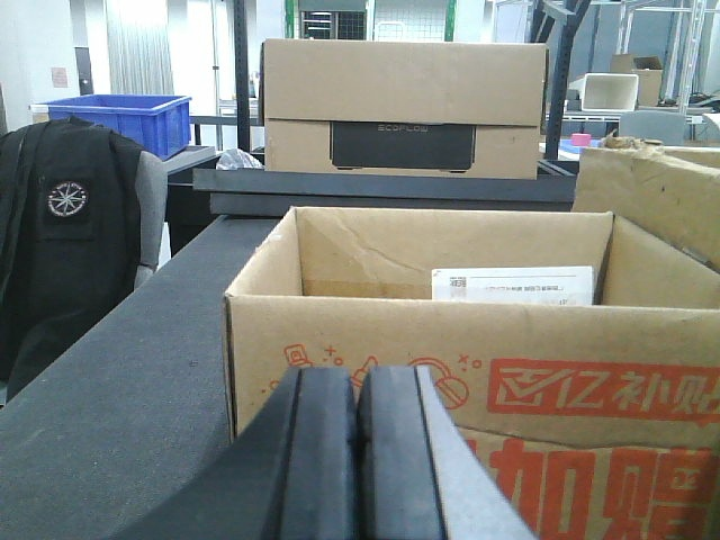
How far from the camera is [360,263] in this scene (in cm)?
36.7

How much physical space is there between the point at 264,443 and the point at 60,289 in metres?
1.085

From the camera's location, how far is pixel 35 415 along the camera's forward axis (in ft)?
1.345

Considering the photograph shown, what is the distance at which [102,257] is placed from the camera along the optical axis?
1.054 metres

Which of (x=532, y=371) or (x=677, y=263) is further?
(x=677, y=263)

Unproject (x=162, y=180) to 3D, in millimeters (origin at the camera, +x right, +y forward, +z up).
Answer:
(-374, 1127, 132)

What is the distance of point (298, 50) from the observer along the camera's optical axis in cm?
94.2

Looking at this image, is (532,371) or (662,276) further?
(662,276)

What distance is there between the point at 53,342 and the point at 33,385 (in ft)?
2.105

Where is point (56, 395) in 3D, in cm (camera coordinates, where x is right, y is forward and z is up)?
(-22.7, 43.7, -11.7)

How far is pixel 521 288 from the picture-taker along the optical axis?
35.8 centimetres

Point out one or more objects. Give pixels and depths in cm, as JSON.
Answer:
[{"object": "black label", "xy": [403, 147], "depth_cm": 99.5}, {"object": "chair", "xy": [68, 237], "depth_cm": 103.1}, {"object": "blue bin", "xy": [118, 118], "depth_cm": 141.1}]

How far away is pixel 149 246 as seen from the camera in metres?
1.118

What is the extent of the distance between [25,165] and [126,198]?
180 millimetres

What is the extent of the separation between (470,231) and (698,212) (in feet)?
0.408

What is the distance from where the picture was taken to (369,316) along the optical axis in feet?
0.707

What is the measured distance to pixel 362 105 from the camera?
96.8cm

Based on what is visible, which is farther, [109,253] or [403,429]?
[109,253]
